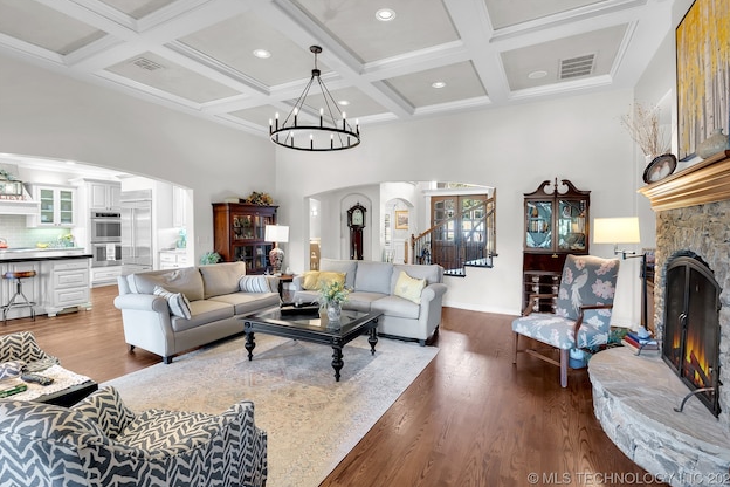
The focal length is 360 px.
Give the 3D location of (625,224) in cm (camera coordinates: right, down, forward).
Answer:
(277, -20, 386)

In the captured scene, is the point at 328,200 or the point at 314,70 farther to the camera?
the point at 328,200

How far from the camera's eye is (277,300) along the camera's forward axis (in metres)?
5.34

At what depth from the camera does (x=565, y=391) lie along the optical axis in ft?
10.8

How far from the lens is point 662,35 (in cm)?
383

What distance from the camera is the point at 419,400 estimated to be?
3.11m

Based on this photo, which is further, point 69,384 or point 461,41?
point 461,41

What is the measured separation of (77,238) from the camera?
344 inches

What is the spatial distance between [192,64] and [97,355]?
362cm

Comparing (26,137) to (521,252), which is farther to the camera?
(521,252)

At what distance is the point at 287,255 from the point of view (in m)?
8.42

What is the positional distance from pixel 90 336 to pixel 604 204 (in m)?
7.52

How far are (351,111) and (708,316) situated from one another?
18.4 feet

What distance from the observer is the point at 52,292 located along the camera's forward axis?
6071 mm

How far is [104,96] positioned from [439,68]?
475cm

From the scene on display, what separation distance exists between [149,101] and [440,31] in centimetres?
467

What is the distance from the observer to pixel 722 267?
7.00 feet

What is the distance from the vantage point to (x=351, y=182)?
7.46 m

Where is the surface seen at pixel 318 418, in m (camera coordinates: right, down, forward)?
(-0.35, 1.34, 2.79)

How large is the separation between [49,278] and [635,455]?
7915 millimetres

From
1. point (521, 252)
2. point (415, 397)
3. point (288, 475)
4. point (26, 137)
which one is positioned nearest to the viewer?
point (288, 475)

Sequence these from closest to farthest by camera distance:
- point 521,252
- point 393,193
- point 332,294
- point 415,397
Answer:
point 415,397 < point 332,294 < point 521,252 < point 393,193

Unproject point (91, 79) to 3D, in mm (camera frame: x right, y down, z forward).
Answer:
(-3710, -2233, 4971)
